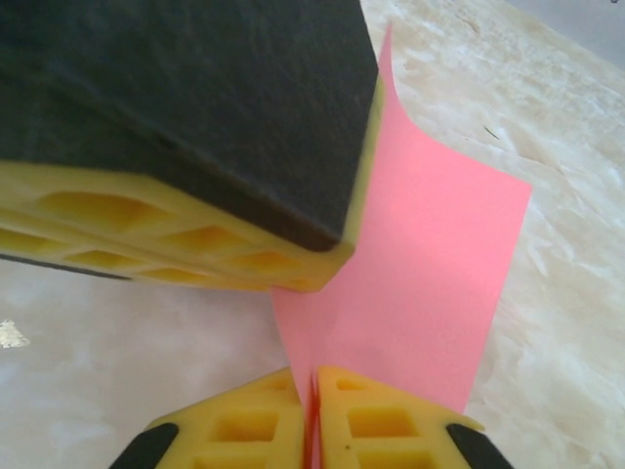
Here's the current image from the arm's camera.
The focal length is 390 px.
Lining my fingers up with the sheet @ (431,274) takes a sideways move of 4.9 cm to the right.
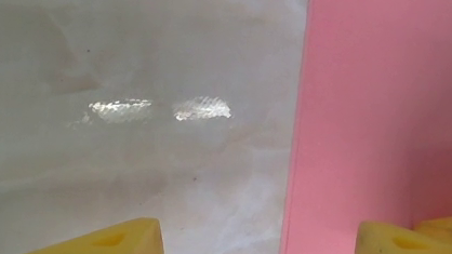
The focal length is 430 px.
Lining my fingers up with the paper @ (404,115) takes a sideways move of 5.6 cm to the right.
